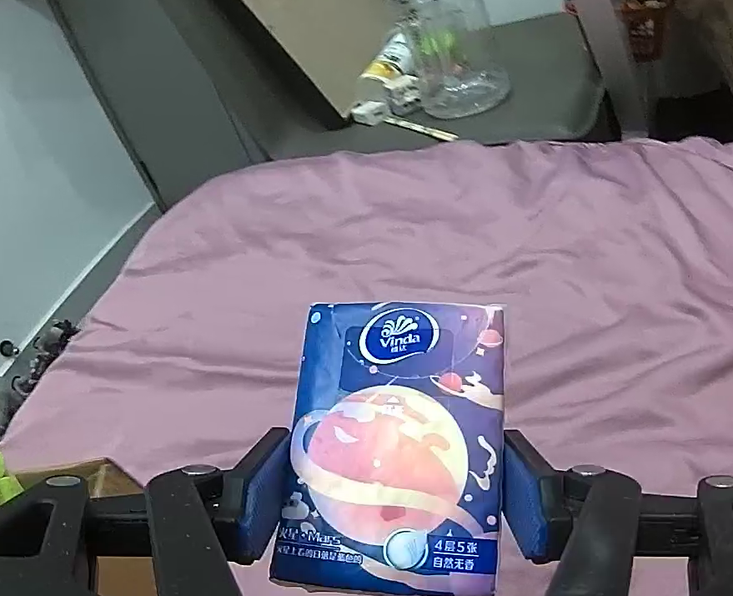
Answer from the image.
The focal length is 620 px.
Q1. How far off is the blue Vinda tissue pack at column 399, row 444 from whoever took this picture, in inches? Number only.
A1. 4.8

Q2. Tell me the distance between the camera and the point at column 520, row 457. Answer in inches. Number only.
A2. 4.5

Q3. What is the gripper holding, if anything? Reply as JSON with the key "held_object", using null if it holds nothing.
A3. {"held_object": "tissue pack"}

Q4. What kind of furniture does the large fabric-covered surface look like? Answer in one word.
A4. Bed

Q5. Can you tell if the point at column 496, row 66 is more than 22 inches away from the camera?
A5. yep

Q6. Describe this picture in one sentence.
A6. A gripper with two dark jaws holds a blue pack with a planet design above a pinkish-purple sheet, with a clear container and a few small items on a grey surface behind it.

